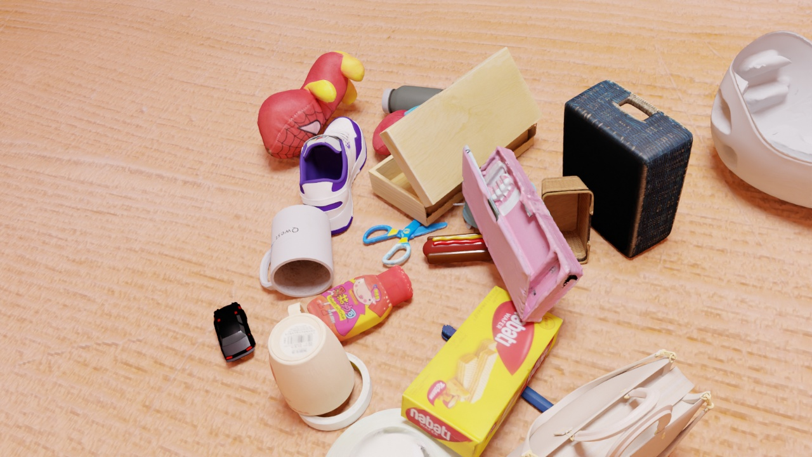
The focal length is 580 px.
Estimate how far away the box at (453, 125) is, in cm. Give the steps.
Opposite edges: (374, 194), (528, 86)
Physical size ≈ 28.0 cm
Size in pixels = √((528 - 374)² + (194 - 86)²) = 188 px
Distance from the camera = focal length × physical size / size in pixels = 580 × 28.0 / 188 = 86.4 cm
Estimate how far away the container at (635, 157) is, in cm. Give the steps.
Opposite edges: (628, 90), (628, 257)
Physical size ≈ 21.3 cm
Size in pixels = 257 - 90 = 167 px
Distance from the camera = focal length × physical size / size in pixels = 580 × 21.3 / 167 = 74.0 cm
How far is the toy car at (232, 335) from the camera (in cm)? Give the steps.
Opposite edges: (224, 306), (241, 358)
Physical size ≈ 7.1 cm
Size in pixels = √((241 - 224)² + (358 - 306)²) = 55 px
Distance from the camera = focal length × physical size / size in pixels = 580 × 7.1 / 55 = 74.9 cm
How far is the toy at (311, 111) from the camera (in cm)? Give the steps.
Opposite edges: (266, 151), (359, 60)
Physical size ≈ 21.8 cm
Size in pixels = √((359 - 266)² + (151 - 60)²) = 130 px
Distance from the camera = focal length × physical size / size in pixels = 580 × 21.8 / 130 = 97.3 cm
